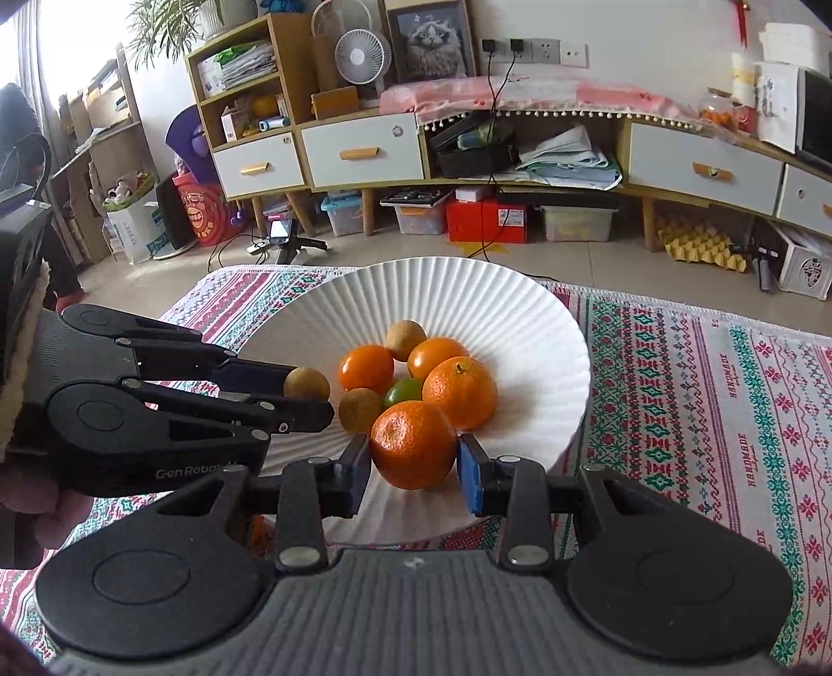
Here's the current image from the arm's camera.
What would you say the width of the small orange fruit at column 411, row 437 is?
[1] 8.5 cm [2] 3.0 cm [3] 5.0 cm [4] 1.7 cm
Answer: [2]
If I'm looking through this camera, how far away is the small orange fruit at column 411, row 437?
[1] 6.3 cm [2] 25.9 cm [3] 3.1 cm [4] 12.8 cm
Answer: [4]
